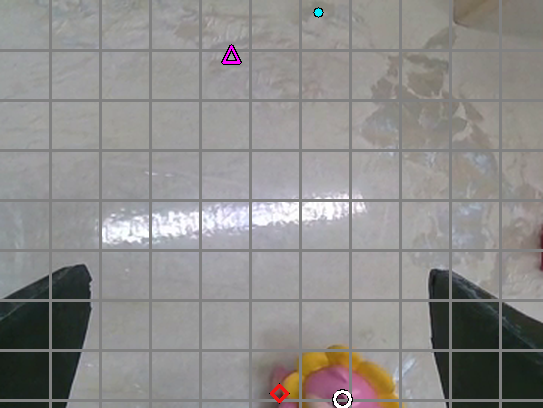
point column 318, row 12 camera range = 37.0 centimeters
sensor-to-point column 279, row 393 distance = 31.2 centimeters
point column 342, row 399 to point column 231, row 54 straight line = 20.2 centimeters
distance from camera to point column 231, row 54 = 34.5 centimeters
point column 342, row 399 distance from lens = 27.4 centimeters
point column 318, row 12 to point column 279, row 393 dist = 23.2 centimeters
